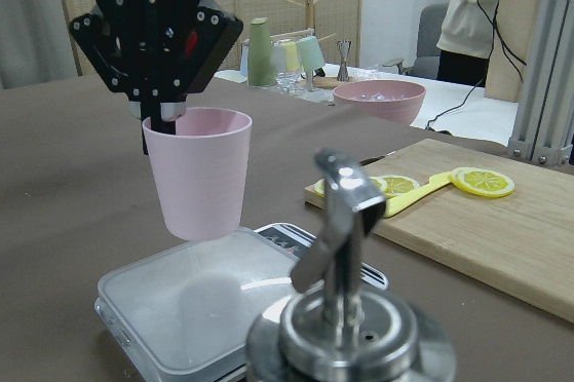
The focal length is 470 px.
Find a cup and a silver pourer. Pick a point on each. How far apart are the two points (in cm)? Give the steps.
Cup: at (197, 163), depth ≈ 30.7 cm
Silver pourer: at (350, 370), depth ≈ 12.6 cm
Difference in the image plane ≈ 10.6 cm
Depth difference = 30.7 - 12.6 = 18.1 cm
Straight-line distance = √(difference in the image plane² + depth difference²) = √(10.6² + 18.1²) = 21.0 cm
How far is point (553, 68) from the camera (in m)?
0.546
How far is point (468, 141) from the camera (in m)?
0.684
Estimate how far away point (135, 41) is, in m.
0.323
